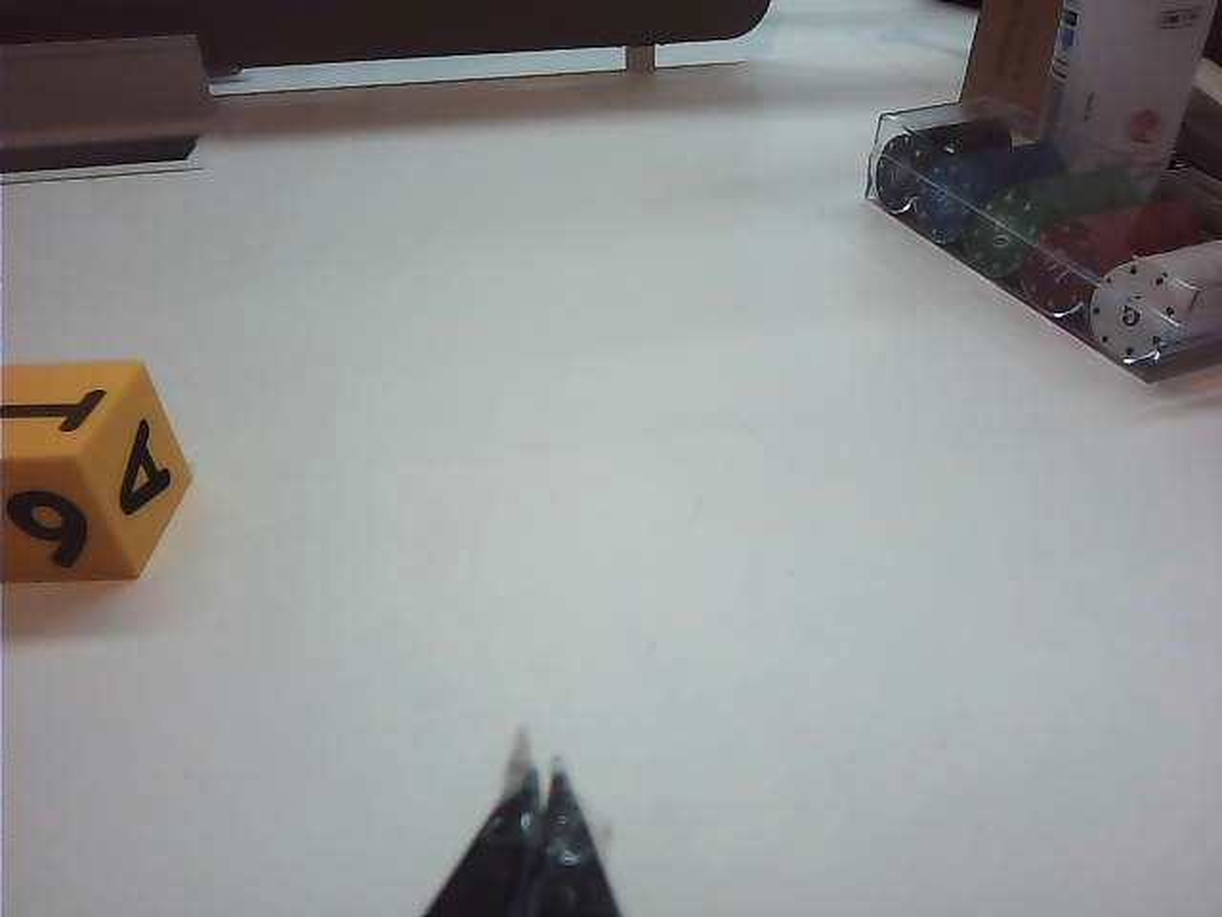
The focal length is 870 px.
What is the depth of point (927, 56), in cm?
72.4
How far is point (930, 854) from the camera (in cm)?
20.4
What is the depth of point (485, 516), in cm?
29.6
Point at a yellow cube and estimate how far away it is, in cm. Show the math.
Position in the image: (96, 482)
Opposite edges: (95, 362), (95, 577)
Apparent size = 577 - 362 = 215 px
Real size ≈ 6.8 cm
Depth = focal length × real size / apparent size = 870 × 6.8 / 215 = 27.5 cm
